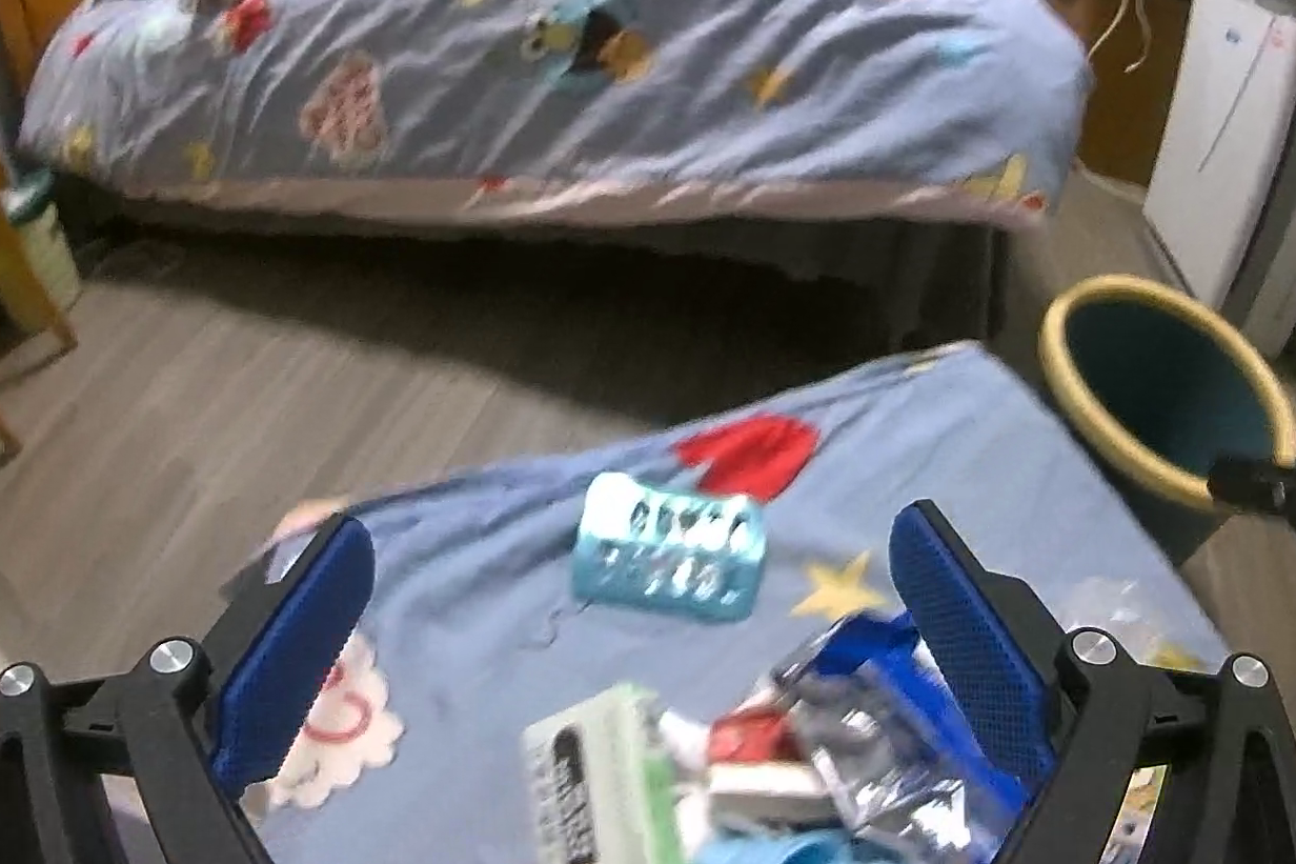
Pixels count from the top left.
The estimated length of the teal blister pack is 10.1 cm.
Measured in 3D, the distance from the blue-silver foil wrapper at (887, 736) to the blue cartoon bedspread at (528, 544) is 21.2 cm.
Of the two, the teal blister pack and the blue-silver foil wrapper, the farther is the teal blister pack.
The range from the camera to the blue cartoon bedspread is 34.0 cm.
The estimated distance from the green-white carton at (608, 829) to the wooden cabinet at (1118, 60) is 162.4 cm.
